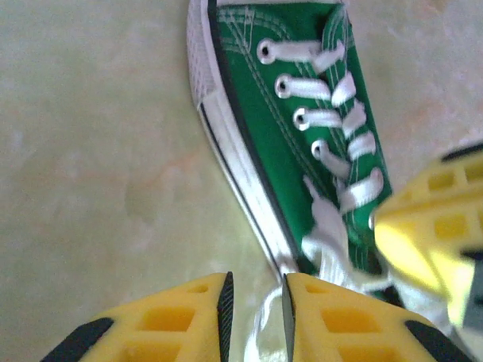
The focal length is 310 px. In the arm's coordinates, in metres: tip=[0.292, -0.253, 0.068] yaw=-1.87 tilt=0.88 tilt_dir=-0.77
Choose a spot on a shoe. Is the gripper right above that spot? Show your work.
Shoe: pixel (280, 95)
Spot straight below the gripper: (200, 261)
Gap right in the image ~ 0.022 m
Gap up in the image ~ 0.074 m
Image right, in the arm's axes = (cos(yaw), sin(yaw)) = (cos(-1.87), sin(-1.87)) = (-0.295, -0.956)
Image up, in the arm's axes = (-sin(yaw), cos(yaw)) = (0.956, -0.295)
Move = gap right * image right + gap up * image up = 0.022 * (-0.295, -0.956) + 0.074 * (0.956, -0.295) = (0.064, -0.043) m
New position = tip + move = (0.292, -0.253) + (0.064, -0.043) = (0.356, -0.296) m
Distance to move = sqrt(0.064**2 + (-0.043)**2) = 0.077 m
Lined up (within 0.02 m)? 0.077 >= 0.02, so no
